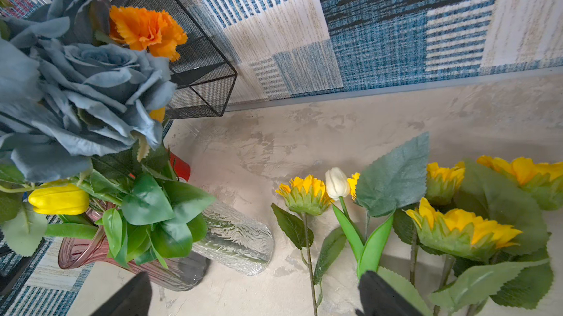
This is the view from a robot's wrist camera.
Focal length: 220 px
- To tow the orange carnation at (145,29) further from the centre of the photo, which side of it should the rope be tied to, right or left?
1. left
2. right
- 1
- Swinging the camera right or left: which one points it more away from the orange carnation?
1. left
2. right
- 2
